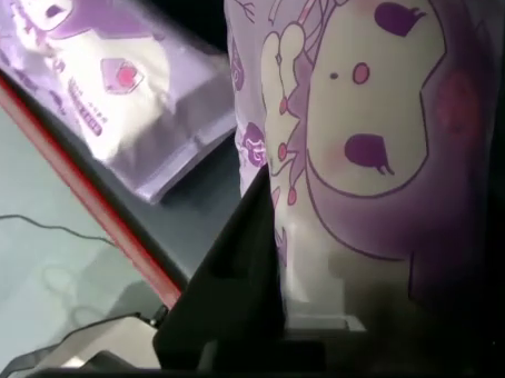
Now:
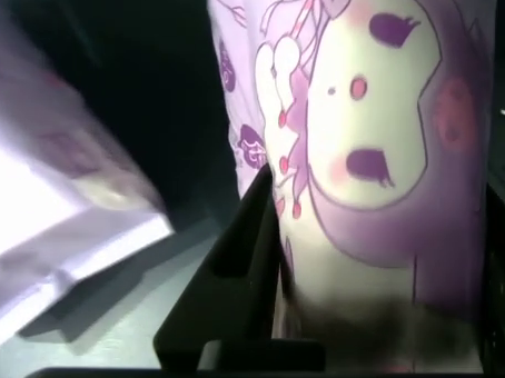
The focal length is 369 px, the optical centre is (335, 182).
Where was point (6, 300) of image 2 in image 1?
[176, 142]
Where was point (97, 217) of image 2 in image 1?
[221, 82]
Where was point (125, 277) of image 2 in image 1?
[227, 160]
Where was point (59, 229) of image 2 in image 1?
[204, 87]
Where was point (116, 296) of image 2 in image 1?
[223, 173]
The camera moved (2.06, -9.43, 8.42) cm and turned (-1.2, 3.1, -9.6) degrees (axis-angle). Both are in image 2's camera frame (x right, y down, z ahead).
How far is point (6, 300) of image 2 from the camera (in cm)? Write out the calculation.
Same point in image 1: (176, 142)
Lens distortion: small
Without the rotation = (176, 142) rotated by (1.2, -3.1, 9.6) degrees = (161, 105)
Disparity in y = 105 − 300 = -195 px
Pixels from centre = 105 − 182 = -77 px
Depth = (focal length × move down − pixels from centre × move ahead) / disparity = (369 × (-9.43) − (-77) × 8.42) / (-195) = (-3479.67 − (-648.34)) / (-195) = -2831.33 / (-195) = 14.5 cm
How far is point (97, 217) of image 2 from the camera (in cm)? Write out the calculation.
Same point in image 1: (221, 82)
Lens distortion: small
Without the rotation = (221, 82) rotated by (1.2, -3.1, 9.6) degrees = (218, 52)
Disparity in y = 52 − 217 = -165 px
Pixels from centre = 52 − 182 = -130 px
Depth = (focal length × move down − pixels from centre × move ahead) / disparity = (369 × (-9.43) − (-130) × 8.42) / (-165) = (-3479.67 − (-1094.6)) / (-165) = -2385.07 / (-165) = 14.5 cm
